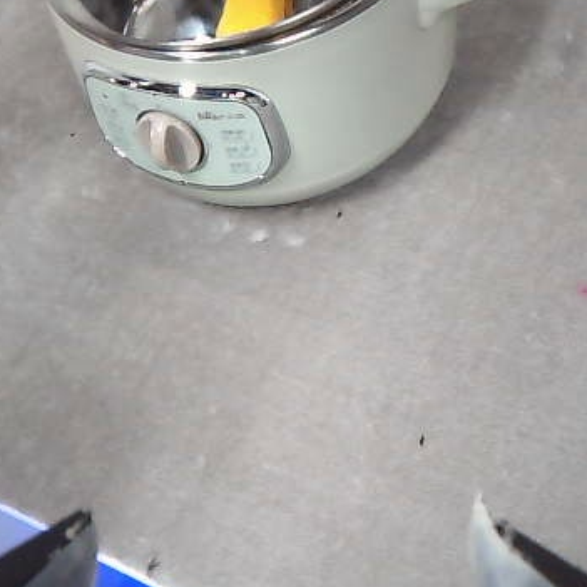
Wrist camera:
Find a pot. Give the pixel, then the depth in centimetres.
column 316, row 121, 41.5 cm
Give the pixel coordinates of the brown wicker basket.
no brown wicker basket visible
